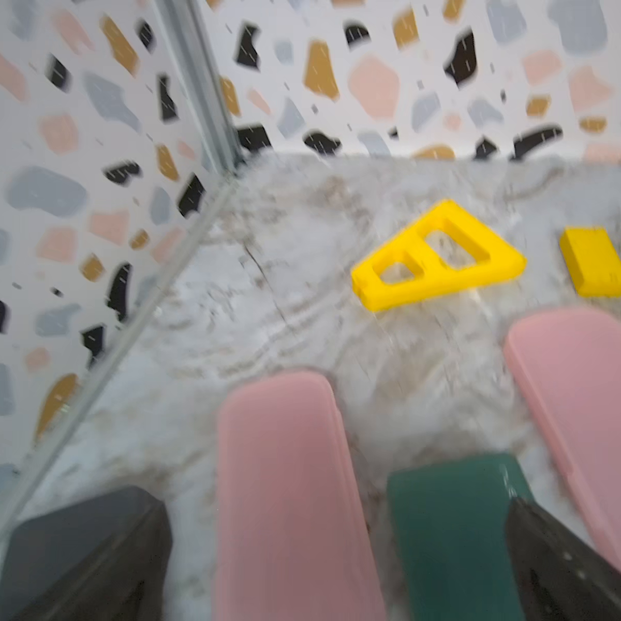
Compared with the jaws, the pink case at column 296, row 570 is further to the left in the image.
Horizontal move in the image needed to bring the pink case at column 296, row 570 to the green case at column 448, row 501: right.
